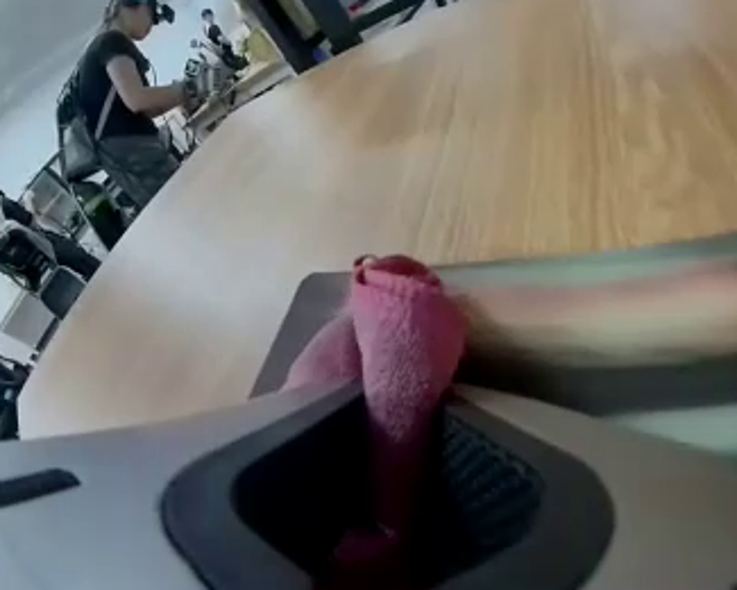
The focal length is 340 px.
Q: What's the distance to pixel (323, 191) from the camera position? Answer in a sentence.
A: Along the camera's viewing axis, pixel (323, 191) is 25.5 cm out.
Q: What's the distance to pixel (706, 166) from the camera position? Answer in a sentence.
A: Along the camera's viewing axis, pixel (706, 166) is 9.6 cm out.
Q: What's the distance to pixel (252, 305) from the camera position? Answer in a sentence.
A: Along the camera's viewing axis, pixel (252, 305) is 21.9 cm out.
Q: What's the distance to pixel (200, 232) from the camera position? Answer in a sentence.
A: Along the camera's viewing axis, pixel (200, 232) is 35.3 cm out.
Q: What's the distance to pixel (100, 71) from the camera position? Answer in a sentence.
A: Along the camera's viewing axis, pixel (100, 71) is 95.1 cm out.
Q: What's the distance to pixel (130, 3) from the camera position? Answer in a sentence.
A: Along the camera's viewing axis, pixel (130, 3) is 94.9 cm out.
